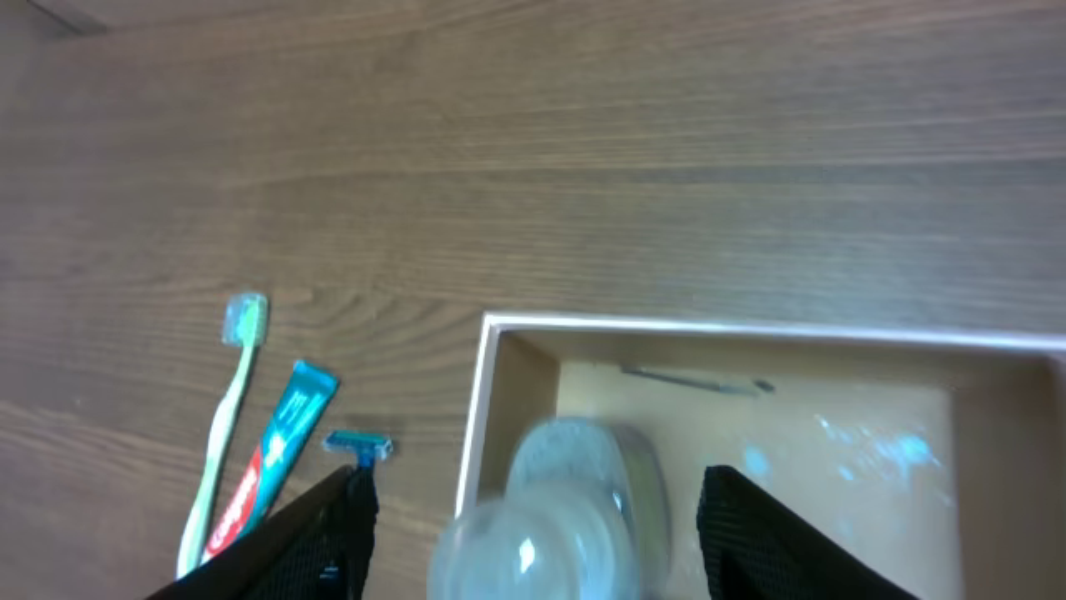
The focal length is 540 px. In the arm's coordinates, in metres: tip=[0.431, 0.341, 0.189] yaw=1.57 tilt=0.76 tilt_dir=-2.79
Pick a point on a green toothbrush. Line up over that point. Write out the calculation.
Green toothbrush: pixel (245, 309)
Where the gripper would land: (618, 473)
Gap right in the image ~ -0.272 m
Gap up in the image ~ 0.101 m
Image right, in the arm's axes = (cos(yaw), sin(yaw)) = (cos(1.57), sin(1.57)) = (0.001, 1.000)
Image up, in the arm's axes = (-sin(yaw), cos(yaw)) = (-1.000, 0.001)
Move = gap right * image right + gap up * image up = -0.272 * (0.001, 1.000) + 0.101 * (-1.000, 0.001) = (-0.101, -0.272) m
New position = tip + move = (0.431, 0.341) + (-0.101, -0.272) = (0.330, 0.069) m
Distance to move = sqrt((-0.101)**2 + (-0.272)**2) = 0.290 m
Lined up before moving (within 0.02 m)? 0.290 >= 0.02, so no
